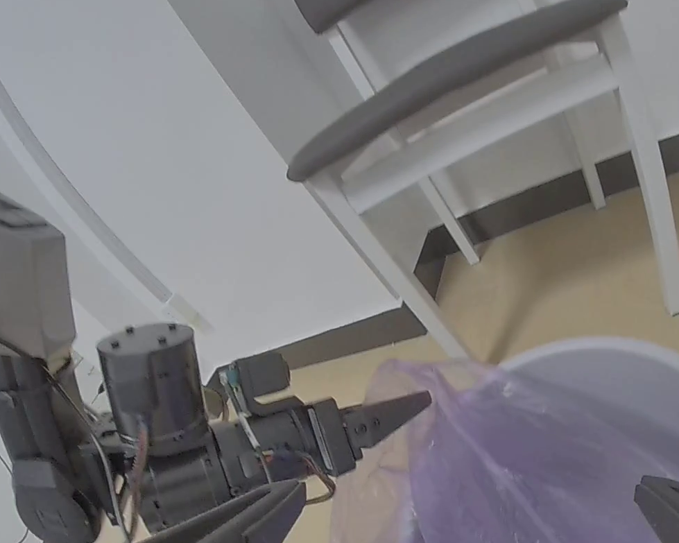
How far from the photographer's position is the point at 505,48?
26.3 centimetres

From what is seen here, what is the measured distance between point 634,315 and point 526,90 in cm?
37.9

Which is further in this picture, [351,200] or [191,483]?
[351,200]

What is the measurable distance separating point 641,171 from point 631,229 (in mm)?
342

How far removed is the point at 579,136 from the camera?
587 mm

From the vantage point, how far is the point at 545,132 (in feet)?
2.152

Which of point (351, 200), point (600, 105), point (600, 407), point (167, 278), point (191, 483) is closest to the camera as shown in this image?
point (191, 483)

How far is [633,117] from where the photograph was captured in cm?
26.4

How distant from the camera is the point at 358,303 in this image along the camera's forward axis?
2.519 feet

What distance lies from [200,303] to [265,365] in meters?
0.816

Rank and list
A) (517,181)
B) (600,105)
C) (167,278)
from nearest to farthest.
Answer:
(600,105), (517,181), (167,278)

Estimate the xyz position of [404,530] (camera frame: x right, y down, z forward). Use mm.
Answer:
(31, 167, 197)

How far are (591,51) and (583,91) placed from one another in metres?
0.043

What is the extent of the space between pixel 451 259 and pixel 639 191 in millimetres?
497

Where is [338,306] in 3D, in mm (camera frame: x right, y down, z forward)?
(-4, 74, 796)

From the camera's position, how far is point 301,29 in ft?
2.410

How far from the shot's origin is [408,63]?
27.34 inches

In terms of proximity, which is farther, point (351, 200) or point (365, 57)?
point (365, 57)

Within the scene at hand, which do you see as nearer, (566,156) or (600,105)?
(600,105)

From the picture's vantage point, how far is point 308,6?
1.999 ft

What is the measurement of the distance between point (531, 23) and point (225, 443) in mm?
396

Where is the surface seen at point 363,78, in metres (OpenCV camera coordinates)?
(0.027, -0.367, 0.658)

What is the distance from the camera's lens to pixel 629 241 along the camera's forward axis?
52.2 cm
